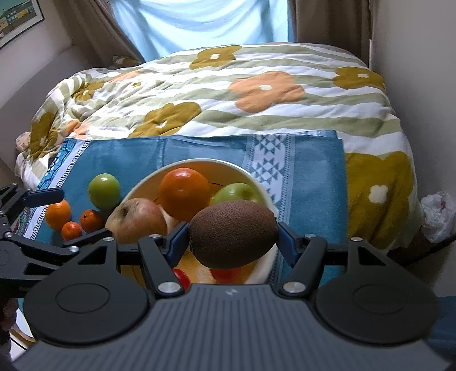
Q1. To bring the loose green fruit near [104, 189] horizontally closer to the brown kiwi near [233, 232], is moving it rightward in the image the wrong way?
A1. no

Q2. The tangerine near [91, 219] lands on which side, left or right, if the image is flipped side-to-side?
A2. right

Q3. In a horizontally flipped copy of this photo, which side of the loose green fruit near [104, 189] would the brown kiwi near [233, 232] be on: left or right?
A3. left

